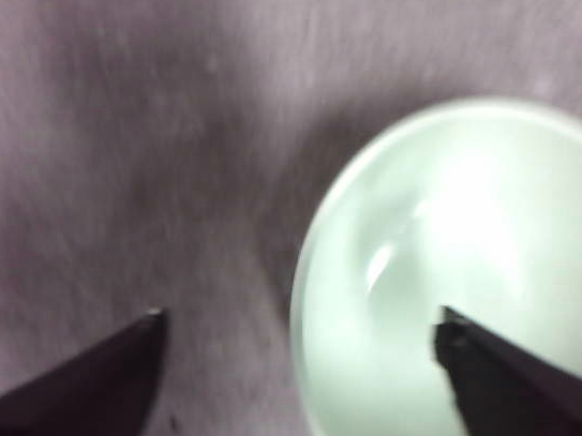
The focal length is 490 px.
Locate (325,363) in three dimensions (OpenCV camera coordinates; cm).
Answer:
(1.2, 4.9, 16.3)

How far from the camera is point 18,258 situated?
172 millimetres

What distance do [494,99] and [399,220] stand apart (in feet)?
0.28

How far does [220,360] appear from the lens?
0.18m

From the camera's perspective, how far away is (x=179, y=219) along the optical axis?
18.5 centimetres

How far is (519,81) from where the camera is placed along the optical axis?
22.5 centimetres

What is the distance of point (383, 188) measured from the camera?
164mm

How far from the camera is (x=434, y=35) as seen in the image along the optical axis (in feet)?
0.72

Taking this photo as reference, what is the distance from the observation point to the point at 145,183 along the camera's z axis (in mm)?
185

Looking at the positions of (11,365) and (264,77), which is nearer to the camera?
(11,365)

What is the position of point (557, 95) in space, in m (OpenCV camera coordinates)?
(0.125, -0.057, 0.228)

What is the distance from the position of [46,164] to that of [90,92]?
32 mm

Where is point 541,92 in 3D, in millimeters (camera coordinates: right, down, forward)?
(117, -59, 226)

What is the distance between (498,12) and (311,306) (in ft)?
0.57

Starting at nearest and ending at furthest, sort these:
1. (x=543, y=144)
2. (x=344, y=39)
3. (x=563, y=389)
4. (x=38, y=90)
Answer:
(x=563, y=389)
(x=543, y=144)
(x=38, y=90)
(x=344, y=39)

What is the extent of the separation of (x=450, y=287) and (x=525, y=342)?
1.35 inches

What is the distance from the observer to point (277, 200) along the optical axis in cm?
19.4

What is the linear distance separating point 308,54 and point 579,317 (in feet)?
0.49

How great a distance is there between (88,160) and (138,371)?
0.10m

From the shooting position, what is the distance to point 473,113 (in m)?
0.15

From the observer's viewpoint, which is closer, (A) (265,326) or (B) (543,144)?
(B) (543,144)

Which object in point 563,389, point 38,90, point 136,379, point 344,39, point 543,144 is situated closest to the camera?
point 563,389

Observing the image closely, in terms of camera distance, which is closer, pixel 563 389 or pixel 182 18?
pixel 563 389
